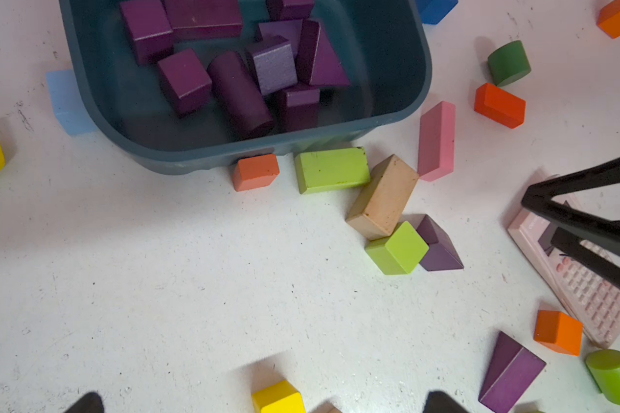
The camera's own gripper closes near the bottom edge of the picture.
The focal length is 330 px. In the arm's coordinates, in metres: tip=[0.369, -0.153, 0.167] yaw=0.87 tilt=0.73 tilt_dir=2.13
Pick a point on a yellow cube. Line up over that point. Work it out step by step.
Yellow cube: pixel (279, 411)
Where the gripper would land: (208, 348)
Error right in the image ≈ 0.044 m
Error up in the image ≈ -0.035 m
Image right, in the arm's axes = (cos(yaw), sin(yaw)) = (cos(0.87), sin(0.87)) = (0.645, 0.764)
Image up, in the arm's axes = (-sin(yaw), cos(yaw)) = (-0.764, 0.645)
Move = error right * image right + error up * image up = 0.044 * (0.645, 0.764) + (-0.035) * (-0.764, 0.645) = (0.055, 0.011) m
Goal = tip + move = (0.369, -0.153) + (0.055, 0.011) = (0.424, -0.142) m
Distance to move = sqrt(0.055^2 + 0.011^2) = 0.056 m
Lined up before the move (within 0.02 m)? 0.056 >= 0.02, so no
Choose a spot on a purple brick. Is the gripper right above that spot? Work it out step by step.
Purple brick: pixel (149, 30)
Where the gripper would land: (208, 348)
Error right in the image ≈ -0.052 m
Error up in the image ≈ 0.205 m
Image right, in the arm's axes = (cos(yaw), sin(yaw)) = (cos(0.87), sin(0.87)) = (0.645, 0.764)
Image up, in the arm's axes = (-sin(yaw), cos(yaw)) = (-0.764, 0.645)
Move = error right * image right + error up * image up = -0.052 * (0.645, 0.764) + 0.205 * (-0.764, 0.645) = (-0.190, 0.092) m
Goal = tip + move = (0.369, -0.153) + (-0.190, 0.092) = (0.179, -0.061) m
Distance to move = sqrt((-0.190)^2 + 0.092^2) = 0.211 m
Lined up (within 0.02 m)? 0.211 >= 0.02, so no
